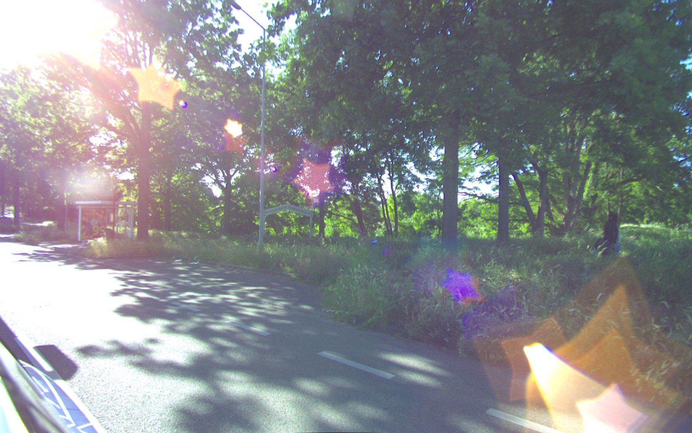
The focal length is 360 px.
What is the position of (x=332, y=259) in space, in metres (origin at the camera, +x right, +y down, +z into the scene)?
(-0.22, 1.09, 9.07)

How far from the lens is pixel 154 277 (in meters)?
10.1

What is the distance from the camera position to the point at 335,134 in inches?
228

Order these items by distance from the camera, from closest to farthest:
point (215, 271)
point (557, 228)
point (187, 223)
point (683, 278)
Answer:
point (683, 278) → point (215, 271) → point (557, 228) → point (187, 223)

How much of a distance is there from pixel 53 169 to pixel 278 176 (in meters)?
16.4

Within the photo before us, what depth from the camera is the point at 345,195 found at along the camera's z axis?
27.3 meters

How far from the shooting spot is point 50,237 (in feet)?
81.6

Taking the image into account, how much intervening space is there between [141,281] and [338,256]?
5.16 metres

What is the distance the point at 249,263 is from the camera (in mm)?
11088

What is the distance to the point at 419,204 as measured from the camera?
25.5 metres

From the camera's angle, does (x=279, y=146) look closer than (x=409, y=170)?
Yes

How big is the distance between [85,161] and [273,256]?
2098cm

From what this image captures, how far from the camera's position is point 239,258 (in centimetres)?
1149

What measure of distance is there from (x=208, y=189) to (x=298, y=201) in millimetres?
9449

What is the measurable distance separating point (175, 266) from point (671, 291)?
41.6 ft

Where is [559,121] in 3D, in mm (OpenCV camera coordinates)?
(4618, -1922, 7576)

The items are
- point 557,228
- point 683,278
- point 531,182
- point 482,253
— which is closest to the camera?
point 683,278

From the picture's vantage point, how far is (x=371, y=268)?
6.35 metres

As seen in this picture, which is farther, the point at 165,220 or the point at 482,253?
the point at 165,220

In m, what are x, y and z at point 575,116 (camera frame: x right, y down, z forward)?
(4.13, -1.69, 6.32)

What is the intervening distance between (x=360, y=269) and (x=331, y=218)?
2472cm

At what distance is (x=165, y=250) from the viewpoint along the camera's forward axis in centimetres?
1474

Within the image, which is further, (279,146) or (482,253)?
(279,146)
